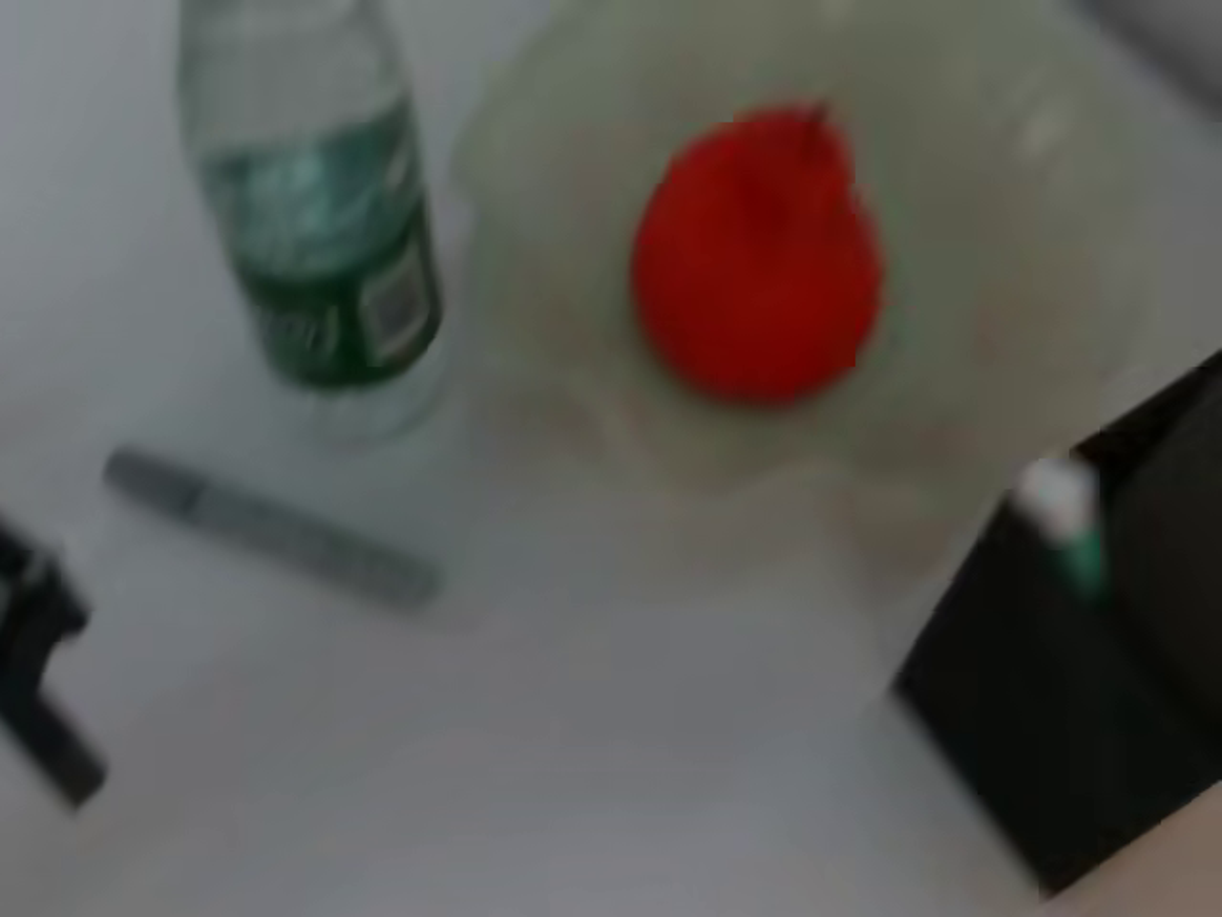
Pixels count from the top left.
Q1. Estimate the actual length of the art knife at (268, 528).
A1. 11.3 centimeters

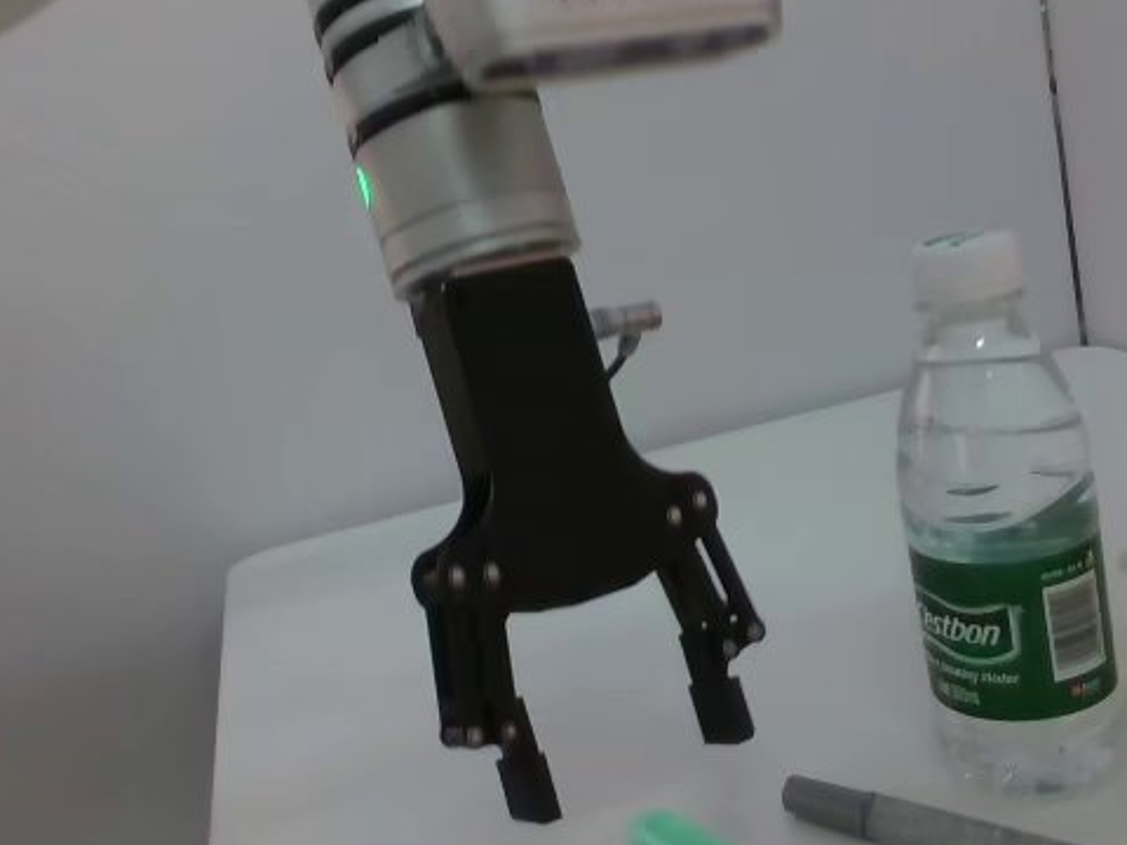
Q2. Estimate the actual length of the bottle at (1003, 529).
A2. 17.9 centimeters

